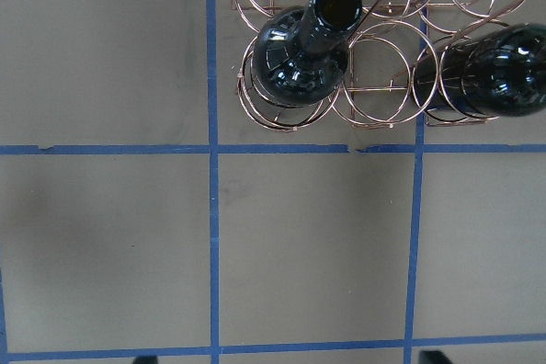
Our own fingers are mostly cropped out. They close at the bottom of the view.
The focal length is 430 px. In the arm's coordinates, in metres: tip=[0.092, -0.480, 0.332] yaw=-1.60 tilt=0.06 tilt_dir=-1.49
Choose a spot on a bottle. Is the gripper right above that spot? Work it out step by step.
Bottle: at (300, 59)
Where the gripper would land: (247, 232)
Offset right in the image ≈ 0.029 m
Offset up in the image ≈ 0.146 m
Image right, in the arm's axes = (cos(yaw), sin(yaw)) = (cos(-1.60), sin(-1.60)) = (-0.029, -1.000)
Image up, in the arm's axes = (-sin(yaw), cos(yaw)) = (1.000, -0.029)
Move = offset right × image right + offset up × image up = 0.029 × (-0.029, -1.000) + 0.146 × (1.000, -0.029) = (0.145, -0.033) m
New position = tip + move = (0.092, -0.480) + (0.145, -0.033) = (0.237, -0.513) m
Length of the move = √(0.145² + (-0.033)²) = 0.149 m
Lined up (within 0.02 m)? 0.149 ≥ 0.02, so no
